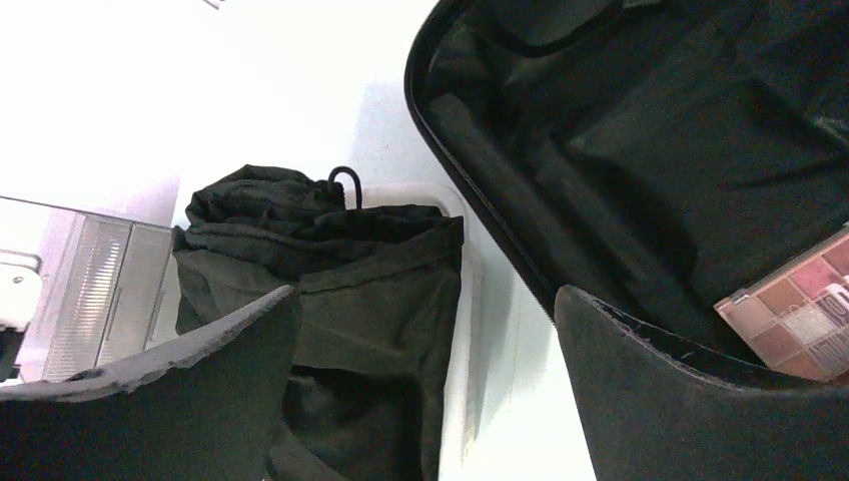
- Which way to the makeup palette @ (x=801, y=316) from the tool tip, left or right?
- Right.
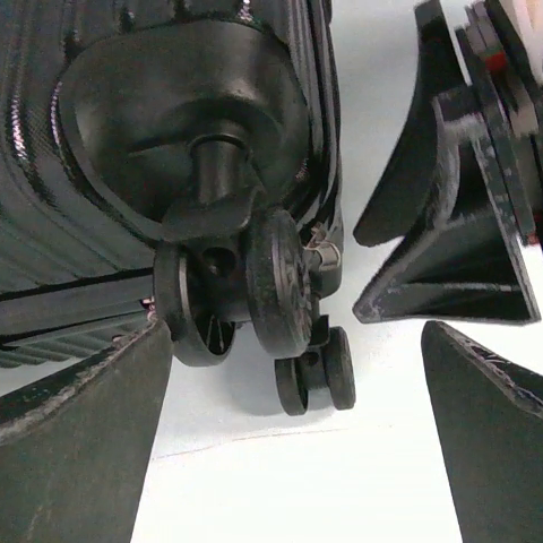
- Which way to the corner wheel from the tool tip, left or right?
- Left.
